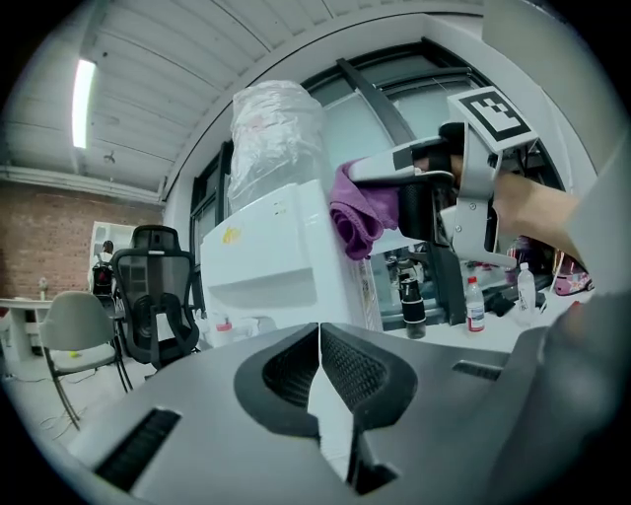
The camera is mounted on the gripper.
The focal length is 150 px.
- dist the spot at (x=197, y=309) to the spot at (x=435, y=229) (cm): 240
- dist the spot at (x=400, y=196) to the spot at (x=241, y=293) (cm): 28
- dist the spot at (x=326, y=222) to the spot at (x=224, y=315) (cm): 21
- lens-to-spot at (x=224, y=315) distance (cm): 21
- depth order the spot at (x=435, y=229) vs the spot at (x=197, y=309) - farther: spot at (x=197, y=309)
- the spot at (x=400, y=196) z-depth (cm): 15
